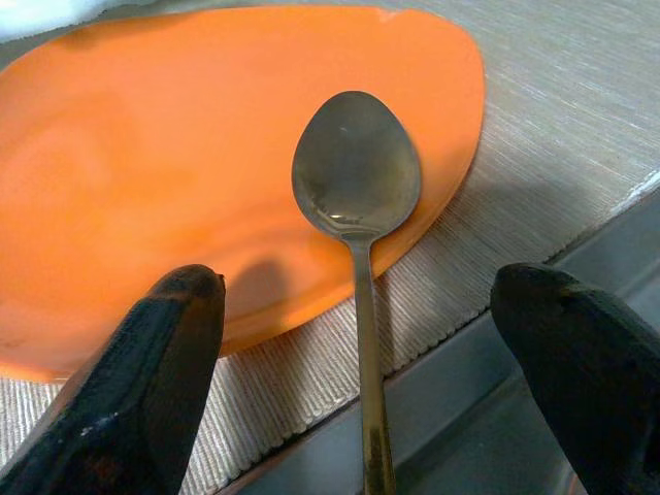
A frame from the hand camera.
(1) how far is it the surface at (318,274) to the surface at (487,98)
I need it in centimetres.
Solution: 12.3
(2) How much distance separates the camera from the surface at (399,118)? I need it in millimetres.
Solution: 168
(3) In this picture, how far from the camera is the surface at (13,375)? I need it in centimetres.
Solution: 11.1
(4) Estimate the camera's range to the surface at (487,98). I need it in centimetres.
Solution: 18.6
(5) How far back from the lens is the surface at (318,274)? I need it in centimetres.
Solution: 12.5
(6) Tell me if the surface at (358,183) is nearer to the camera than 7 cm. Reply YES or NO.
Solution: NO
